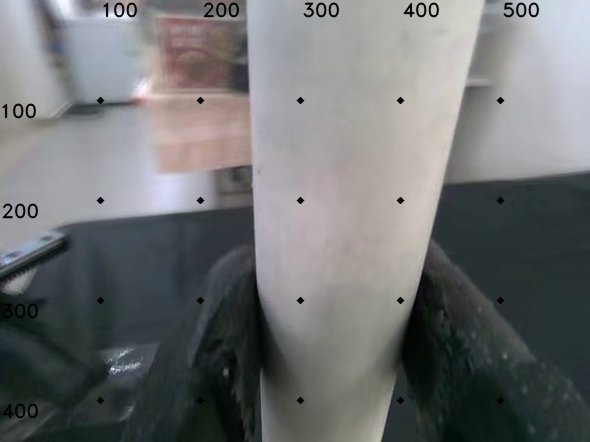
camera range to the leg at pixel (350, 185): 6 cm.
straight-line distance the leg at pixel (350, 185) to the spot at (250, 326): 3 cm.
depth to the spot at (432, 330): 7 cm.
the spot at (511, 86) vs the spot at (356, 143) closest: The spot at (356, 143).
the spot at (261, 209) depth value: 7 cm.
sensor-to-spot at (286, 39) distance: 5 cm.
